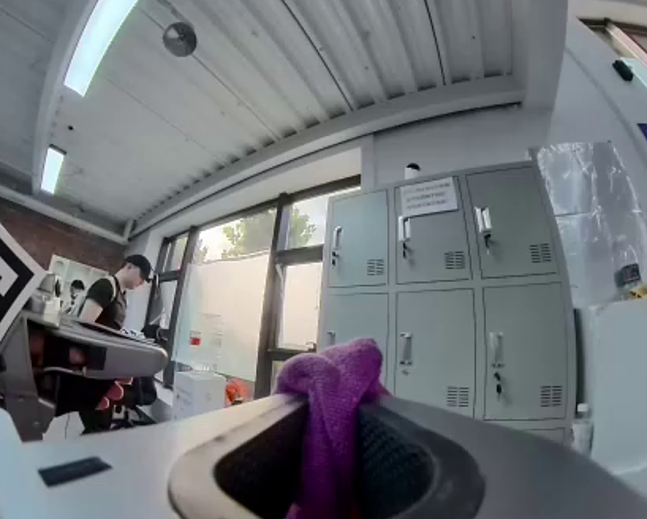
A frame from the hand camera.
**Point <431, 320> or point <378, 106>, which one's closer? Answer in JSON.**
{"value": "point <431, 320>"}

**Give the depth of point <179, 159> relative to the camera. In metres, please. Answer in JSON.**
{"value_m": 2.28}

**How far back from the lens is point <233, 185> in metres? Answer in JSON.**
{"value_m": 2.47}

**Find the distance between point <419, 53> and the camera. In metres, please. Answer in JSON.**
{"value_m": 1.25}

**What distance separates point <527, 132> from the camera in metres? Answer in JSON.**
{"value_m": 1.13}

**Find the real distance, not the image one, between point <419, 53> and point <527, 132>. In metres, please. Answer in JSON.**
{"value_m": 0.88}

